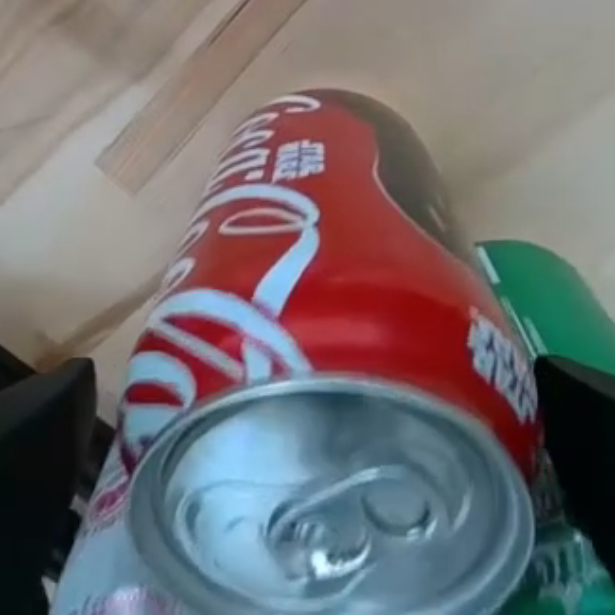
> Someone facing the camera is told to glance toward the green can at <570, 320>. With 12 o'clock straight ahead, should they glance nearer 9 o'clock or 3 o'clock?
9 o'clock
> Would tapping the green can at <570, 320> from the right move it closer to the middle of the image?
yes
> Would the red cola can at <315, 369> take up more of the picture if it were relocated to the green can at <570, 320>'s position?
no
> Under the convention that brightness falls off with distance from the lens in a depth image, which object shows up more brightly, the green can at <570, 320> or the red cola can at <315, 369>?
the red cola can
